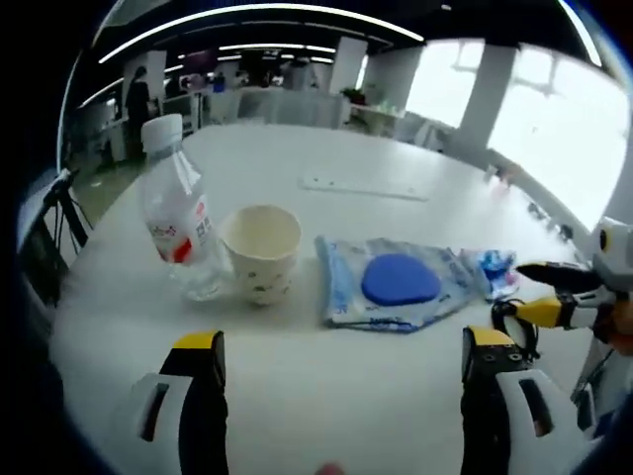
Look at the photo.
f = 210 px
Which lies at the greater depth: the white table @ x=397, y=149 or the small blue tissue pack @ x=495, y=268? the white table
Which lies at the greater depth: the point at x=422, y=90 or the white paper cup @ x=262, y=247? the point at x=422, y=90
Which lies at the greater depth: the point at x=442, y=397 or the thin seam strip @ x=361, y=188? the thin seam strip @ x=361, y=188
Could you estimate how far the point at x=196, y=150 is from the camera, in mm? about 483 millimetres
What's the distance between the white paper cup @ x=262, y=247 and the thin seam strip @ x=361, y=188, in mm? about 297 millimetres
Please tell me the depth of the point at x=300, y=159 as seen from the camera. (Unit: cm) about 50 centimetres
